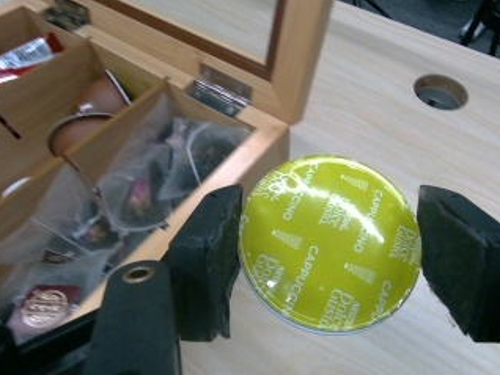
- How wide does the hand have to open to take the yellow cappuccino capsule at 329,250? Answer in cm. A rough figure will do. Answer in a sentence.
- The yellow cappuccino capsule at 329,250 has a width of 4 cm.
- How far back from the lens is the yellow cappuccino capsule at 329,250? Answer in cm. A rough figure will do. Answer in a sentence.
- The image puts the yellow cappuccino capsule at 329,250 at a depth of 8 cm.
